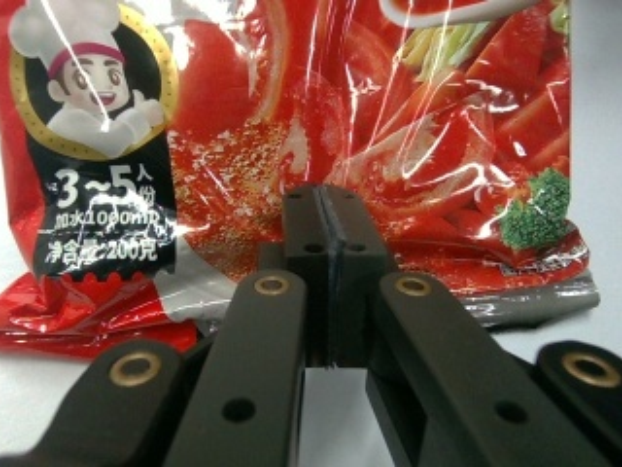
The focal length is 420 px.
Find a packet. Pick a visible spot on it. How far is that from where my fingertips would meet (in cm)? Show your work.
Where the fingertips would meet: pixel (327, 241), depth ≈ 11.2 cm
Packet: pixel (259, 96), depth ≈ 10.3 cm
Forward = object depth − fingertip depth = 10.3 − 11.2 = -0.9 cm
Right of the fingertips ≈ -1.7 cm
Down from the fingertips ≈ -3.6 cm
Distance = √(forward² + right² + down²) = √((-0.9)² + (-1.7)² + (-3.6)²) = 4.1 cm
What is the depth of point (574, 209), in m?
0.135
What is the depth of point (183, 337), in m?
0.101
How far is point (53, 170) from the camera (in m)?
0.098
